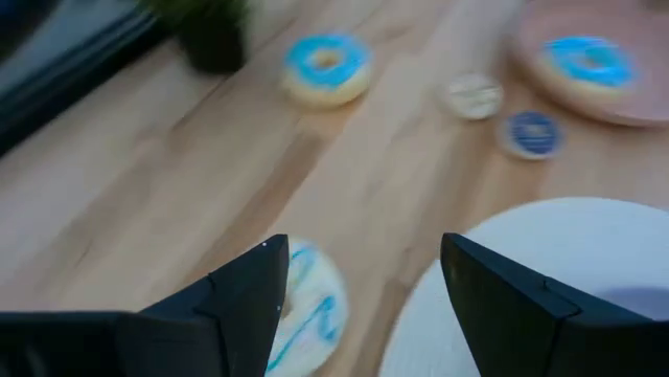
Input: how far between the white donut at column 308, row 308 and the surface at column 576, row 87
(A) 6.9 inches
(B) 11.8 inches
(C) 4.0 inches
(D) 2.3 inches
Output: (B)
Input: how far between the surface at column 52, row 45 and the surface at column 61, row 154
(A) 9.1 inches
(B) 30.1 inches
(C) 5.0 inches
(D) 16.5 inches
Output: (C)
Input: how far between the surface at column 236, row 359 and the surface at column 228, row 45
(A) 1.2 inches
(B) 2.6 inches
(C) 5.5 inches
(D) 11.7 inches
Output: (D)
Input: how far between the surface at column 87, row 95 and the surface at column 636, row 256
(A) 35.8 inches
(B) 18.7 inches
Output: (B)
